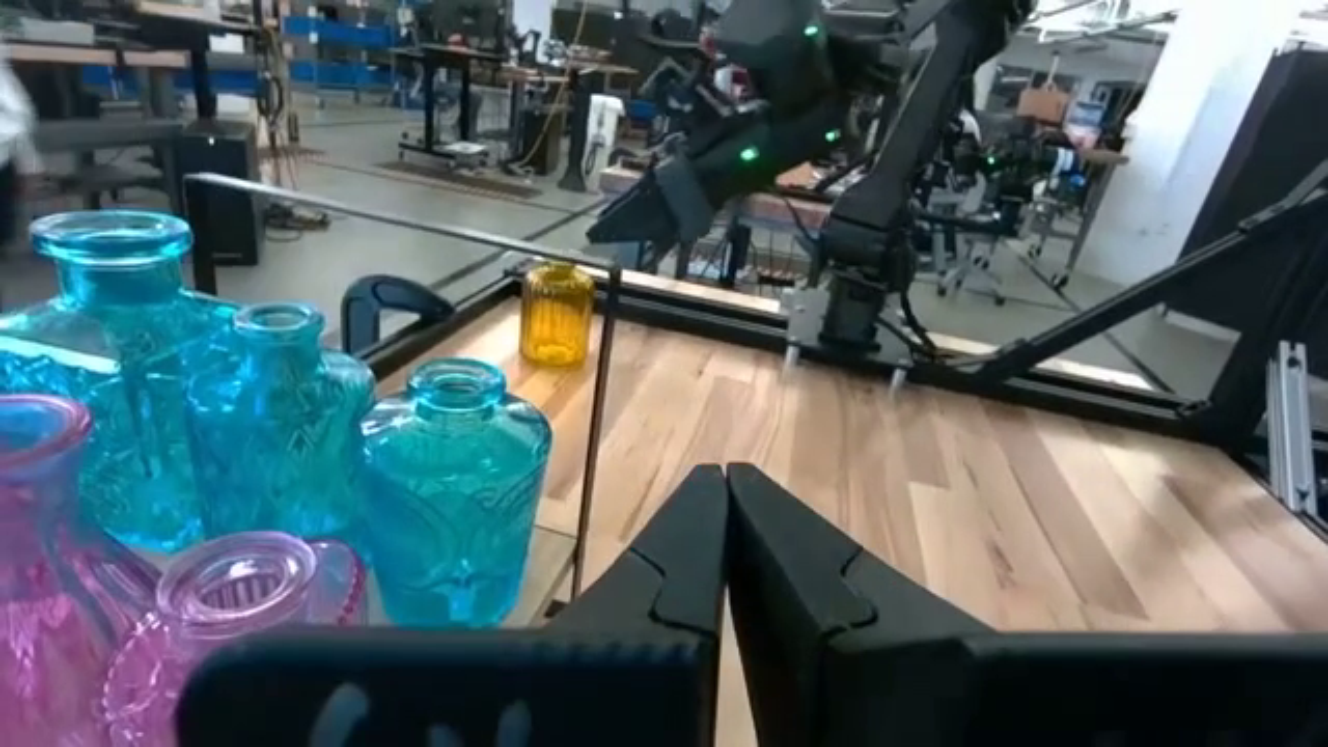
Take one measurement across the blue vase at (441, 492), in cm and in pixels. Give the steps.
True span ≈ 5.7 cm
Edges: (370, 492), (540, 492)
Span in pixels = 540 - 370 = 170 px
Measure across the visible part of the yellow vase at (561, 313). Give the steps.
True span ≈ 6.1 cm
Edges: (521, 313), (592, 313)
Span in pixels = 592 - 521 = 71 px
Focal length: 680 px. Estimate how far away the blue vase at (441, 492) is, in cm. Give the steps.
Depth = focal length * true span / span in pixels = 680 * 5.7 / 170 = 22.8 cm
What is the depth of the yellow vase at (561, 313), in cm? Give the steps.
Depth = focal length * true span / span in pixels = 680 * 6.1 / 71 = 58.4 cm
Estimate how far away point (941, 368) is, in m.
0.67
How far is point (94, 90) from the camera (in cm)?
308.1
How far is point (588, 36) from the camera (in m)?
4.83
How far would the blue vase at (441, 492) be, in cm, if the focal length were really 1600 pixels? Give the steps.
Depth = focal length * true span / span in pixels = 1600 * 5.7 / 170 = 53.6 cm
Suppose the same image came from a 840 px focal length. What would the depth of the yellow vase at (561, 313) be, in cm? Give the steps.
Depth = focal length * true span / span in pixels = 840 * 6.1 / 71 = 72.2 cm
